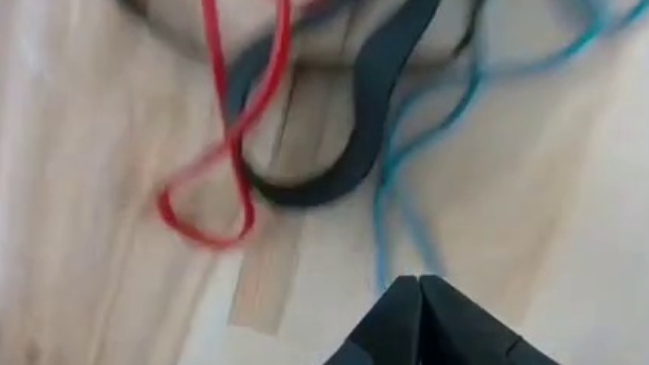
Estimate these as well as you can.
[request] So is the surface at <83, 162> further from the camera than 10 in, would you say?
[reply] No.
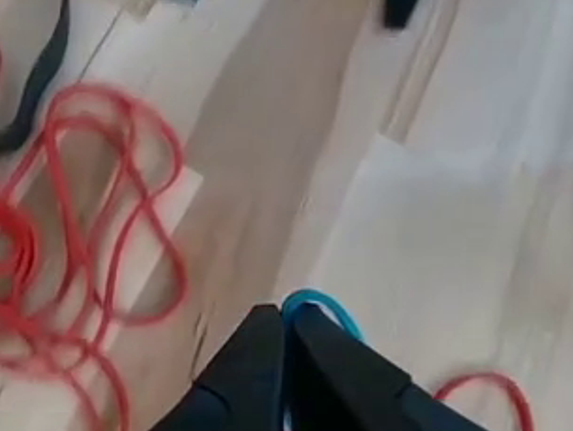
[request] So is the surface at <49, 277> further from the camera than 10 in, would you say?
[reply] No.
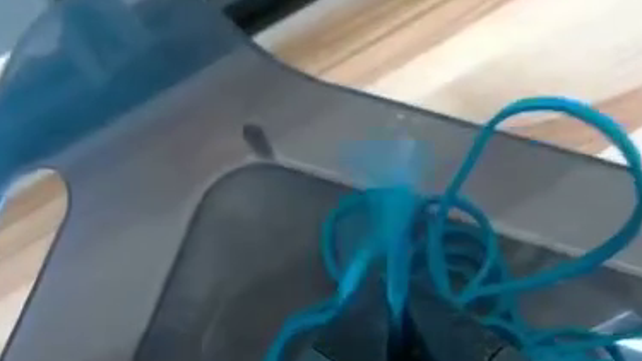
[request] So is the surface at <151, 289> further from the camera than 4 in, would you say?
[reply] Yes.
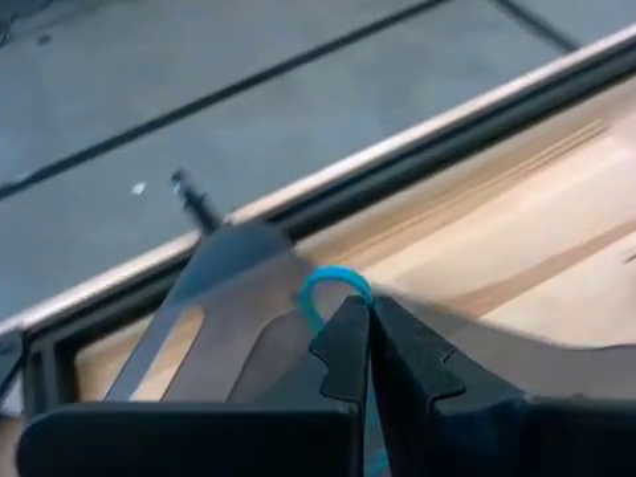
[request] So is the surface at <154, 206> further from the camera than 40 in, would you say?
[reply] Yes.
